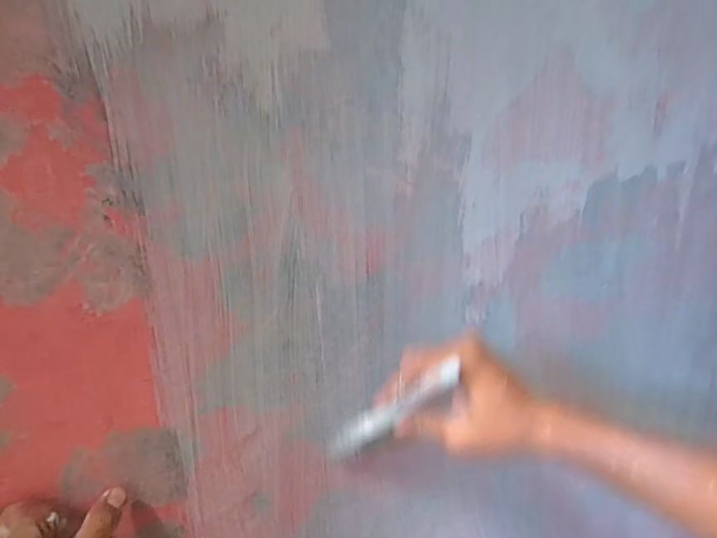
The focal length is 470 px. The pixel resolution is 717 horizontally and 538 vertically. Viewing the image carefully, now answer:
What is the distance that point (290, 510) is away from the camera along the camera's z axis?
0.464 metres

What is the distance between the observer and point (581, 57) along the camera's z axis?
1.639ft

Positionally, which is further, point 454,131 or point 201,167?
point 454,131

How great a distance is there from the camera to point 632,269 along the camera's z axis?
627 millimetres

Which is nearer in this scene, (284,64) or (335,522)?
(284,64)

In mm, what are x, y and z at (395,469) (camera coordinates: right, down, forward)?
(40, 215, 506)

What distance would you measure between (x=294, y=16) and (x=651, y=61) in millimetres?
441

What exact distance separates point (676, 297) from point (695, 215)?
0.123 metres

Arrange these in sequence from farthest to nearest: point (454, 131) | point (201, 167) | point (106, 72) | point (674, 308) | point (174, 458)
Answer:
point (674, 308)
point (454, 131)
point (174, 458)
point (201, 167)
point (106, 72)

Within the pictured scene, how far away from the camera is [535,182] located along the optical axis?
0.513 meters

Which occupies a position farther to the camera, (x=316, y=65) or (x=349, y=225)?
(x=349, y=225)

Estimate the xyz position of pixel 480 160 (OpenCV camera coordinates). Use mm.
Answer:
(122, -109, 471)

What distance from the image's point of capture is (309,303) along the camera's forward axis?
418mm

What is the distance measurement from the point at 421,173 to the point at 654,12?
0.367m

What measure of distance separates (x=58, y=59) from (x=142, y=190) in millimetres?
94

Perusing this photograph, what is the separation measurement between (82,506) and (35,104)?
29.6cm

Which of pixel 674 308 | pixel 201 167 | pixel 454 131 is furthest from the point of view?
pixel 674 308

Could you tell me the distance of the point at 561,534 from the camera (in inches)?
27.69

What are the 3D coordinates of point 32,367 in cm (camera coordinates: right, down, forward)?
(-23.1, 7.0, 33.4)

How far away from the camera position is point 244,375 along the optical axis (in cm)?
40.7

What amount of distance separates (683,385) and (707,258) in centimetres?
21.3

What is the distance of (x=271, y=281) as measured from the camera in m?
0.398

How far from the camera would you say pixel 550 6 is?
467 mm
